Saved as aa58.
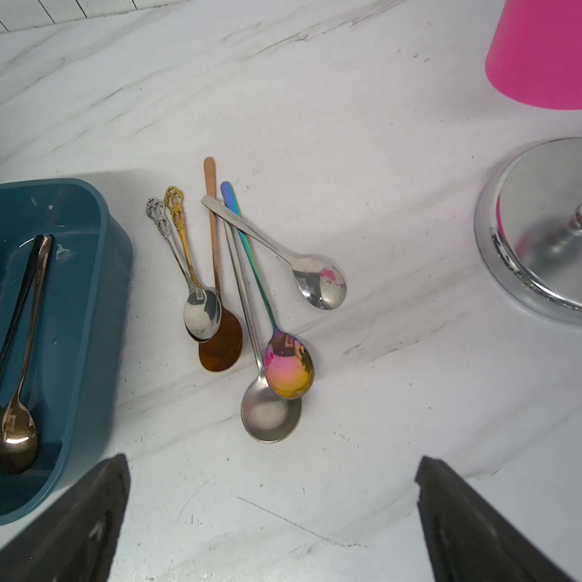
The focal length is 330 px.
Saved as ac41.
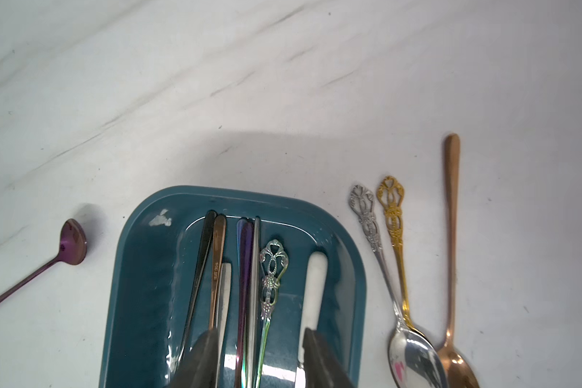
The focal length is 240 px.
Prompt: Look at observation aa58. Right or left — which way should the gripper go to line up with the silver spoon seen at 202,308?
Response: left

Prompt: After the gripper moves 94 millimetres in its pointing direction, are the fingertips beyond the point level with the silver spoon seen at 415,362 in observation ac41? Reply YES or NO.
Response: YES

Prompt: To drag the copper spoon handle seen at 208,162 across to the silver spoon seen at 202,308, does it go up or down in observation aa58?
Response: down

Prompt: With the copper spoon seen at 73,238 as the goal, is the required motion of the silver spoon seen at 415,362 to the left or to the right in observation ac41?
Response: left

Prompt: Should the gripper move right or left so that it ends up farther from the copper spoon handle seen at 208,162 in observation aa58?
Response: right

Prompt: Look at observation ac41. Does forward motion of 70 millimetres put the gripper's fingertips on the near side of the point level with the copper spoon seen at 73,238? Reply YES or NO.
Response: YES

